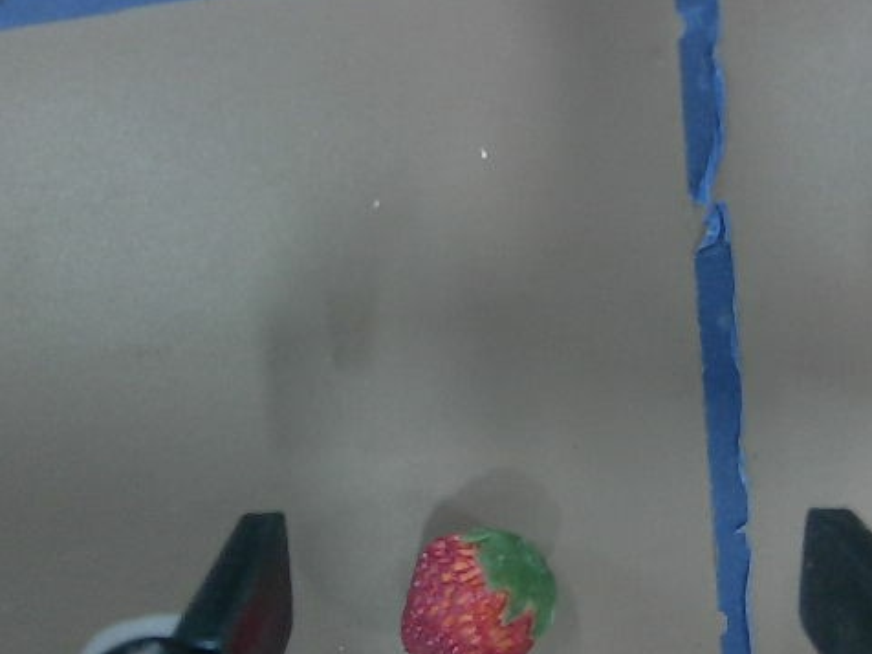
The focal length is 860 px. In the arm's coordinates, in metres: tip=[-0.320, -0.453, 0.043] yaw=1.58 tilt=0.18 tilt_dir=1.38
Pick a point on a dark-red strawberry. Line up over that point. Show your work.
Dark-red strawberry: pixel (480, 598)
Spot straight below the gripper: (500, 448)
Offset right in the image ≈ -0.009 m
Offset up in the image ≈ -0.024 m
Image right, in the arm's axes = (cos(yaw), sin(yaw)) = (cos(1.58), sin(1.58)) = (-0.009, 1.000)
Image up, in the arm's axes = (-sin(yaw), cos(yaw)) = (-1.000, -0.009)
Move = offset right × image right + offset up × image up = -0.009 × (-0.009, 1.000) + (-0.024) × (-1.000, -0.009) = (0.024, -0.009) m
Target = tip + move = (-0.320, -0.453) + (0.024, -0.009) = (-0.296, -0.462) m
Length of the move = √(0.024² + (-0.009)²) = 0.026 m
Already lined up (within 0.02 m)? 0.026 ≥ 0.02, so no
